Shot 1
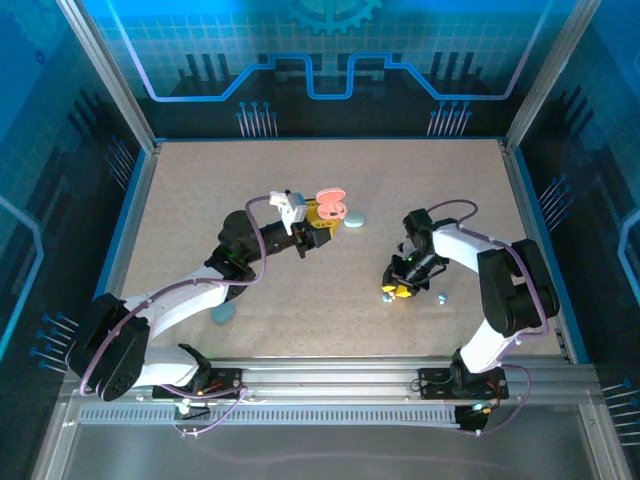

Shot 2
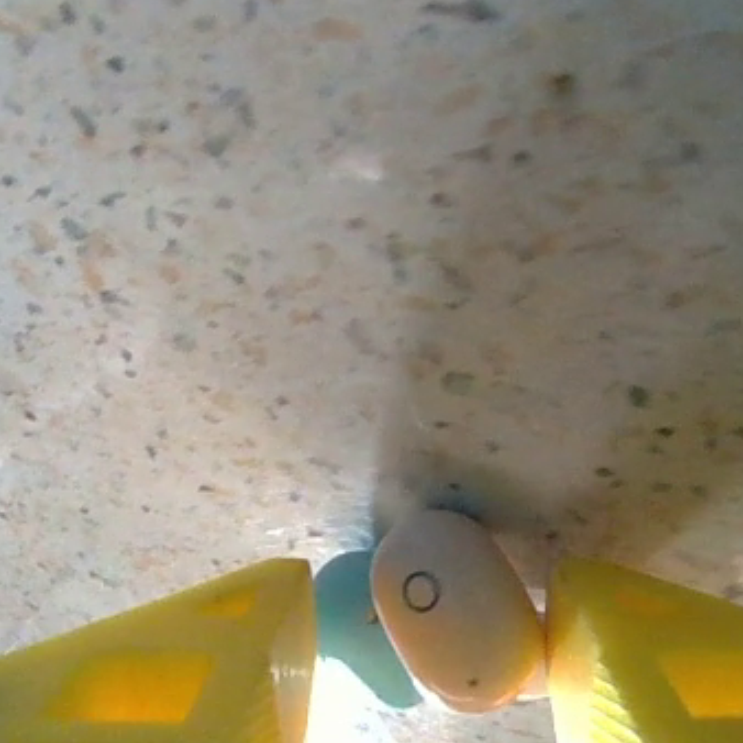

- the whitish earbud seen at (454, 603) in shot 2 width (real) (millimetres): 15
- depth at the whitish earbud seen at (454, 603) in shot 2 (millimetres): 90
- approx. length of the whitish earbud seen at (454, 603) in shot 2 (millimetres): 22
